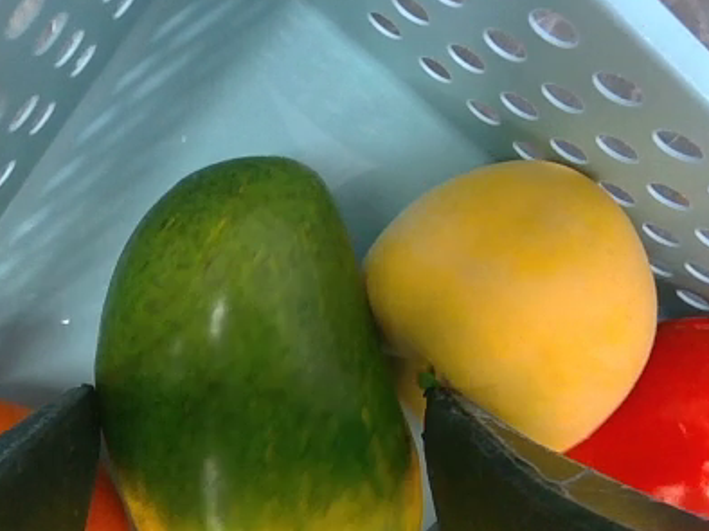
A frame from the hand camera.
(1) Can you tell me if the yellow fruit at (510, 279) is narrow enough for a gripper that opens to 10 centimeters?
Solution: yes
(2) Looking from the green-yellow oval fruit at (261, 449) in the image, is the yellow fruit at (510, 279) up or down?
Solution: up
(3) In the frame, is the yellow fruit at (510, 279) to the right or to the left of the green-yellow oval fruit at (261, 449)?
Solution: right
